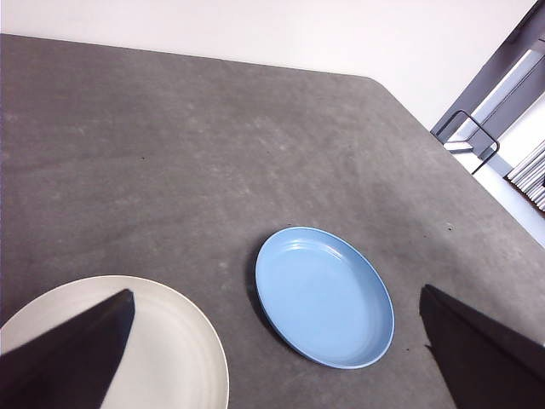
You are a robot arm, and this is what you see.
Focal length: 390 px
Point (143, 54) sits 29.0 in from the camera.
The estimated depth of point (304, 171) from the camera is 27.6 in.
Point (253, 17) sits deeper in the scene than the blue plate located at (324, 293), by 12.0 in.
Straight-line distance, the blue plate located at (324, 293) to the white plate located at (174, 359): 8.4 in.
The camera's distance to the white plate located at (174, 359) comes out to 15.1 in.
